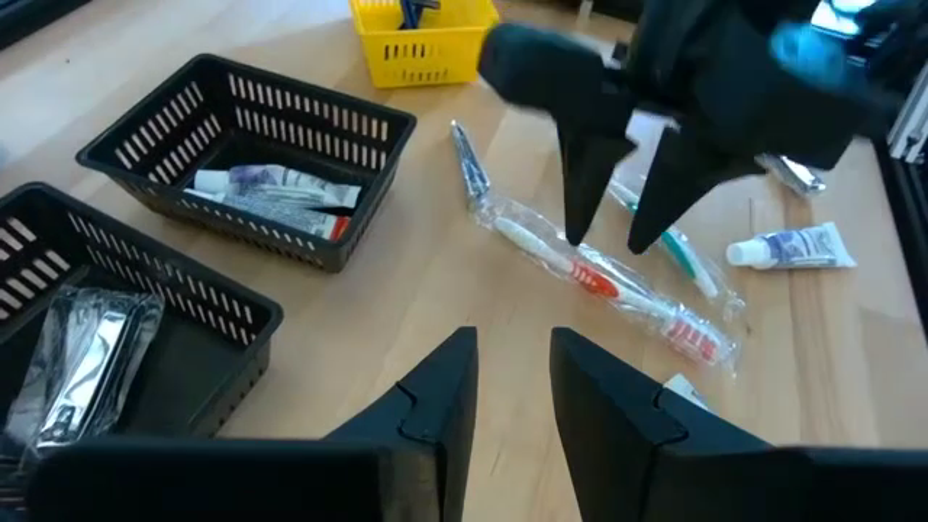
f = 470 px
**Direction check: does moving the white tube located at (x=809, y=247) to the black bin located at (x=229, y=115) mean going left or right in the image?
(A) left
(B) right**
A

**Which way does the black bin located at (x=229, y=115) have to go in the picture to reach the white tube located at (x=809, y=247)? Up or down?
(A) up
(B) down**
B

